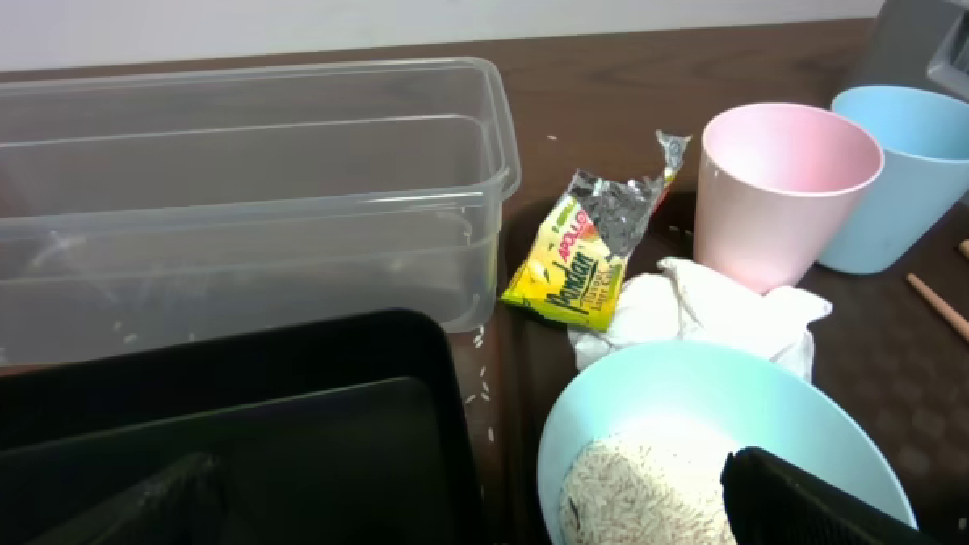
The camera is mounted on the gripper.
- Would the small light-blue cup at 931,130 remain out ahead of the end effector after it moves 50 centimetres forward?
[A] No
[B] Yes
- [A]
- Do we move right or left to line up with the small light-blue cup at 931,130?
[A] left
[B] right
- [B]
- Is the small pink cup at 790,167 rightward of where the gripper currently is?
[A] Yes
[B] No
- [A]
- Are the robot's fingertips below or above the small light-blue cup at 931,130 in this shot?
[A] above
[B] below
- [B]
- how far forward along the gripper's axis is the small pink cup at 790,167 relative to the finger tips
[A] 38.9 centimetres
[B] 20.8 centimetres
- [B]
